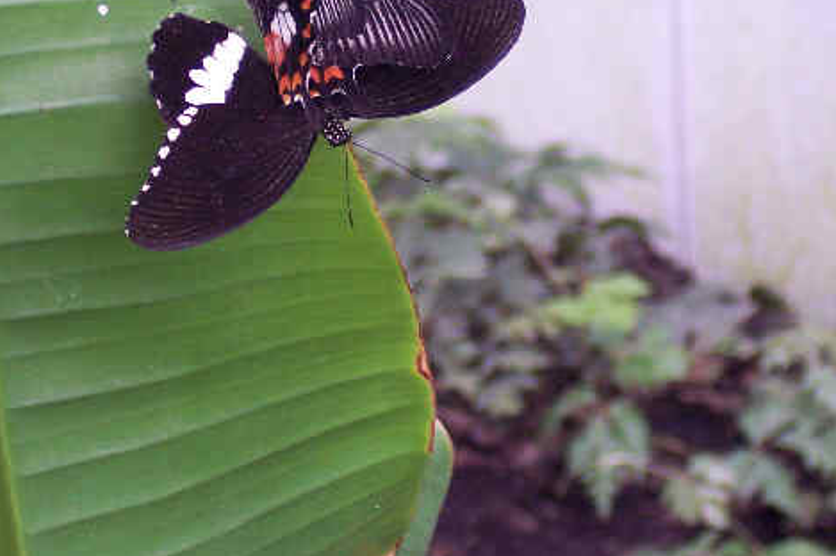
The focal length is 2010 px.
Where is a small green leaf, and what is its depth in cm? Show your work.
Pixel: (610, 453)
Opposite edges: (594, 505), (630, 403)
Span in the image = sqrt((630 - 594)**2 + (505 - 403)**2) = 108 px
Real span ~ 7.4 cm
Depth = focal length * real span / span in the image = 2010 * 7.4 / 108 = 137.7 cm
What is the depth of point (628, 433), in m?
1.40
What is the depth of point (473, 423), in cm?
148.1
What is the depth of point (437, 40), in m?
0.72
